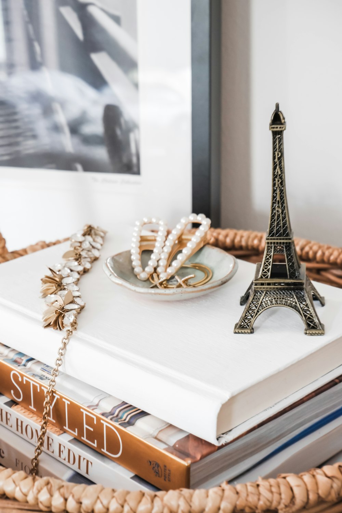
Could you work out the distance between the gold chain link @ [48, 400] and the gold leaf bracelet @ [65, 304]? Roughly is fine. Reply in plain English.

The actual distance between the gold chain link @ [48, 400] and the gold leaf bracelet @ [65, 304] is close to 6 cm.

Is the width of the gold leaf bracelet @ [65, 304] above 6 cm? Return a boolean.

false

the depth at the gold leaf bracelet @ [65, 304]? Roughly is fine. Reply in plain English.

The gold leaf bracelet @ [65, 304] sits 50 cm from the camera.

